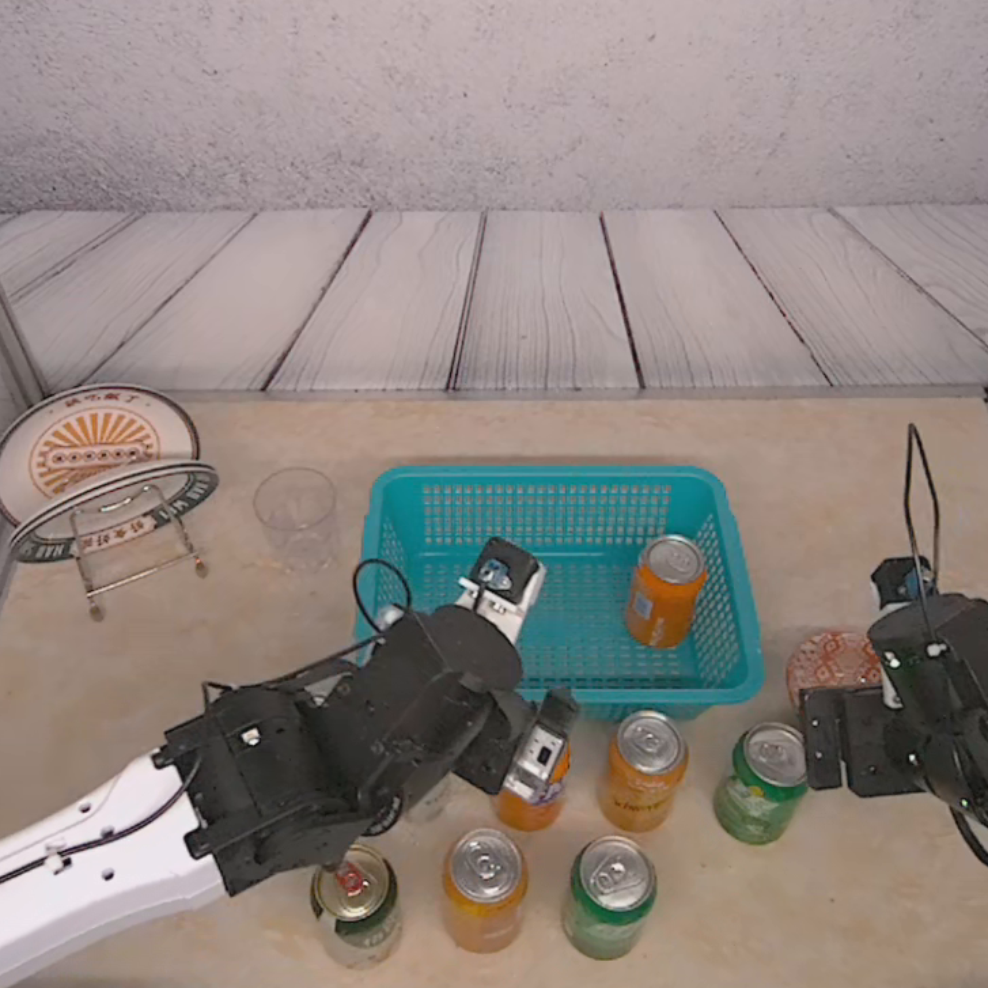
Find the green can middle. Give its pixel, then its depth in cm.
(759, 797), 81.6 cm
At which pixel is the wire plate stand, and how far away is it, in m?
(122, 533), 1.052 m
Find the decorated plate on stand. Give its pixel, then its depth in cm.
(67, 446), 98.5 cm
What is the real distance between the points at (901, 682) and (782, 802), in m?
0.294
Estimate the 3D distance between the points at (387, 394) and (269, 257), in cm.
23.5
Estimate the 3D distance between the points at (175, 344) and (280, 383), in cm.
13.2
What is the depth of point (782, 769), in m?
0.811
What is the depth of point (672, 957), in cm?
82.7
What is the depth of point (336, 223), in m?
1.085
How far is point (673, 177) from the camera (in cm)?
104.7
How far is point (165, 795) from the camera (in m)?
0.465
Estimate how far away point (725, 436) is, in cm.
119.9
